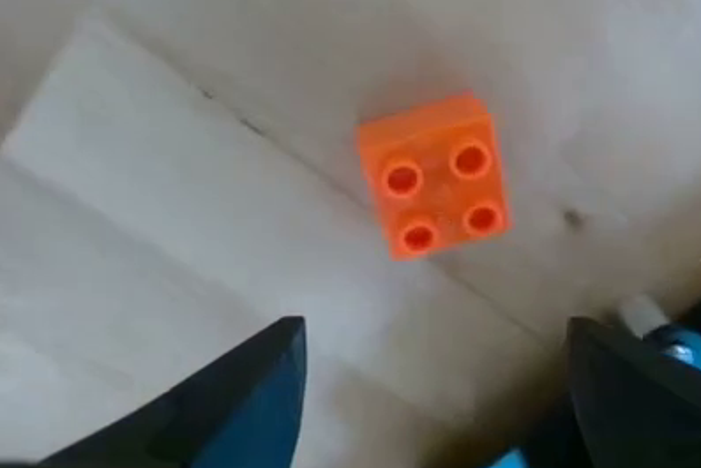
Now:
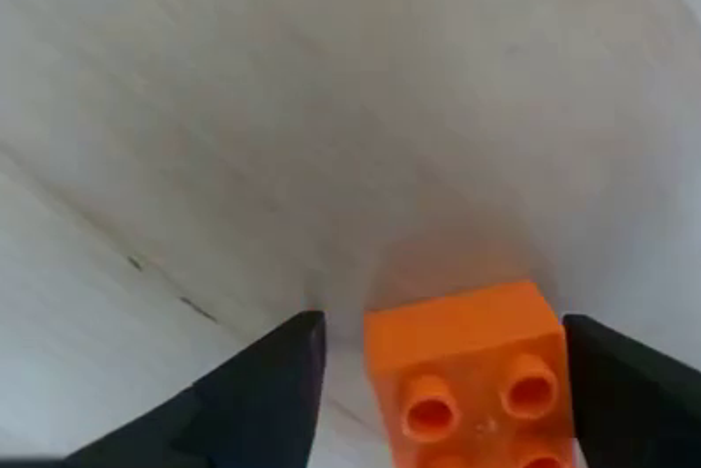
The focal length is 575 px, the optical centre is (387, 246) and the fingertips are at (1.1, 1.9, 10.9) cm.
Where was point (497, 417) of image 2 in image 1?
[448, 181]
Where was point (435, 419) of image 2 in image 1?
[406, 182]
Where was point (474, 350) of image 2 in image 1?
[429, 133]
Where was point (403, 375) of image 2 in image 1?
[382, 155]
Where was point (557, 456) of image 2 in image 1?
[492, 206]
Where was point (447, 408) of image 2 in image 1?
[413, 172]
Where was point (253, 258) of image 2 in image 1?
[286, 87]
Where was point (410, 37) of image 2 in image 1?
out of view
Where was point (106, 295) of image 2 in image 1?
[186, 119]
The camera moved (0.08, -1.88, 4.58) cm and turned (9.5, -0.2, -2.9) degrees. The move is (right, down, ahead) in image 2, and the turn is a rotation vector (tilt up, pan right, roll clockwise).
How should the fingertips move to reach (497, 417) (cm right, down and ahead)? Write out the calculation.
Match in image 1: (448, 181)
Lens distortion: small
Without the rotation = (448, 181) rotated by (-9.5, 0.2, 2.9) degrees = (451, 280)
Disparity in y = 280 - 417 = -137 px
Pixels from centre = 280 - 246 = 34 px
Depth = (focal length × move down - pixels from centre × move ahead) / disparity = (575 × (-1.88) - 34 × 4.58) / (-137) = (-1081 - 155.72) / (-137) = -1236.72 / (-137) = 9.0 cm
Right of the camera = (x - centre x) × depth / focal length = (497 - 387) × 9.0 / 575 = 1.7 cm
Down from the camera = (y - centre y) × depth / focal length = (417 - 246) × 9.0 / 575 = 2.7 cm
Offset = (right, down, depth) - fingertips = (1.7, 2.7, 9.0) - (1.1, 1.9, 10.9) = (0.6, 0.8, -1.9) cm
Between the fingers? yes
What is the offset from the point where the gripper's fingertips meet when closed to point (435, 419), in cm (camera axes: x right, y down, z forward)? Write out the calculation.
Match in image 1: (406, 182)
Lens distortion: small
Without the rotation = (406, 182) rotated by (-9.5, 0.2, 2.9) degrees = (409, 279)
Disparity in y = 279 - 419 = -140 px
Pixels from centre = 279 - 246 = 33 px
Depth = (focal length × move down - pixels from centre × move ahead) / disparity = (575 × (-1.88) - 33 × 4.58) / (-140) = (-1081 - 151.14) / (-140) = -1232.14 / (-140) = 8.8 cm
Right of the camera = (x - centre x) × depth / focal length = (435 - 387) × 8.8 / 575 = 0.7 cm
Down from the camera = (y - centre y) × depth / focal length = (419 - 246) × 8.8 / 575 = 2.6 cm
Offset = (right, down, depth) - fingertips = (0.7, 2.6, 8.8) - (1.1, 1.9, 10.9) = (-0.4, 0.7, -2.1) cm
Between the fingers? yes
